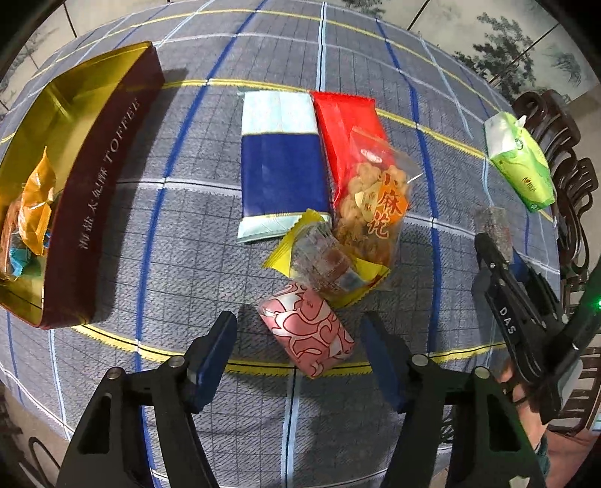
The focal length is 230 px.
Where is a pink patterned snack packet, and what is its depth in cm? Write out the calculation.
Pixel: (307, 330)
Opposite edges: (282, 345), (332, 309)
Size in pixels = √((332 - 282)² + (345 - 309)²) = 62 px
Real size ≈ 3.2 cm
Depth = focal length · real size / size in pixels = 230 · 3.2 / 62 = 11.9 cm
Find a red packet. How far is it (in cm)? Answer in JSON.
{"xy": [345, 120], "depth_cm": 15.4}
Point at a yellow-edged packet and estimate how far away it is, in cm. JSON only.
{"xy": [323, 259], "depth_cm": 10.9}
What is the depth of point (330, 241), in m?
0.111
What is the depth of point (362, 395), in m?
0.135
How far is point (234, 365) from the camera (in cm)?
12.4
